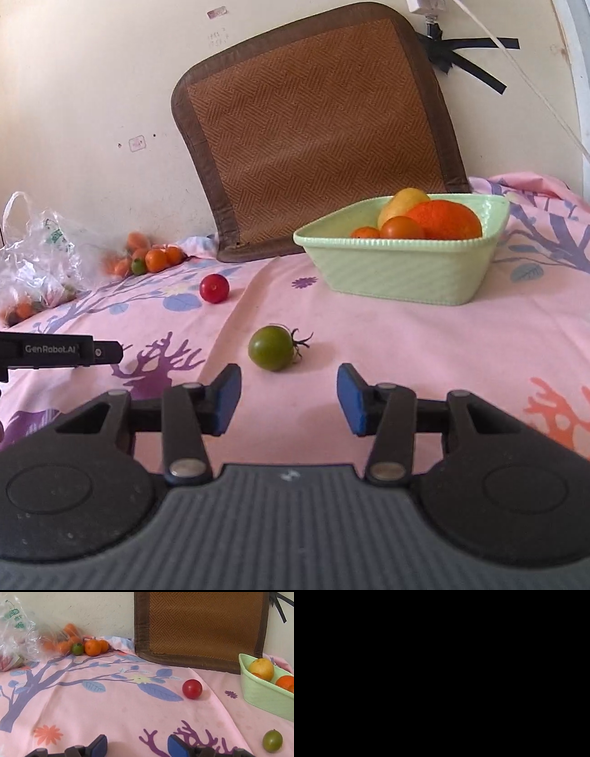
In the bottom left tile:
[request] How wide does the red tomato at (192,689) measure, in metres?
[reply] 0.030 metres
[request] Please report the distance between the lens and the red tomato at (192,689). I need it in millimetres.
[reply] 239 millimetres
